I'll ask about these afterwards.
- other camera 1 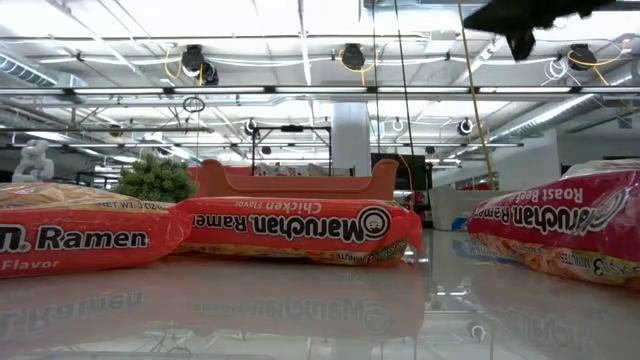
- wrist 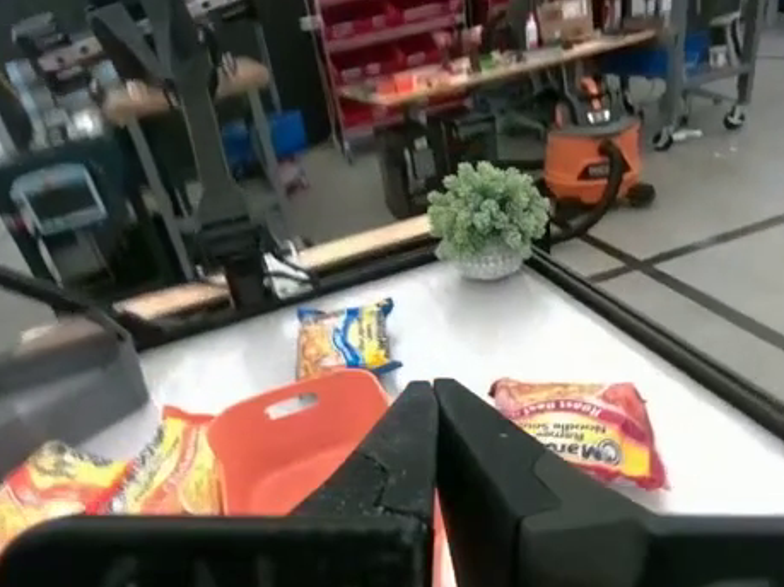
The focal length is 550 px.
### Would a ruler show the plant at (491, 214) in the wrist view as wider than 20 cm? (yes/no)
no

